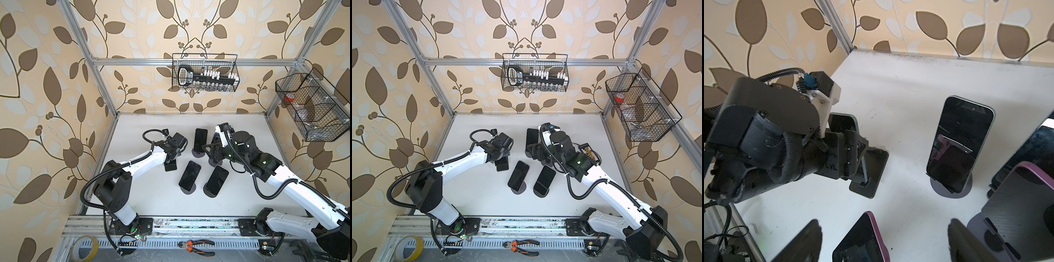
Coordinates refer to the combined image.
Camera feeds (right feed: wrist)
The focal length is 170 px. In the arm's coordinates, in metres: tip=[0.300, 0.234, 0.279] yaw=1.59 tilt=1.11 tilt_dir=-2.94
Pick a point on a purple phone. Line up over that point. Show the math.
Purple phone: at (862, 248)
Where the gripper would land: (933, 252)
Error right in the image: about -0.086 m
Error up in the image: about 0.000 m
Image right, in the arm's axes = (cos(yaw), sin(yaw)) = (cos(1.59), sin(1.59)) = (-0.019, 1.000)
Image up, in the arm's axes = (-sin(yaw), cos(yaw)) = (-1.000, -0.019)
Move = error right * image right + error up * image up = -0.086 * (-0.019, 1.000) + 0.000 * (-1.000, -0.019) = (0.002, -0.086) m
New position = tip + move = (0.300, 0.234) + (0.002, -0.086) = (0.302, 0.148) m
Distance to move = sqrt(0.002^2 + (-0.086)^2) = 0.086 m
Lined up before the move (within 0.02 m)? 0.086 >= 0.02, so no
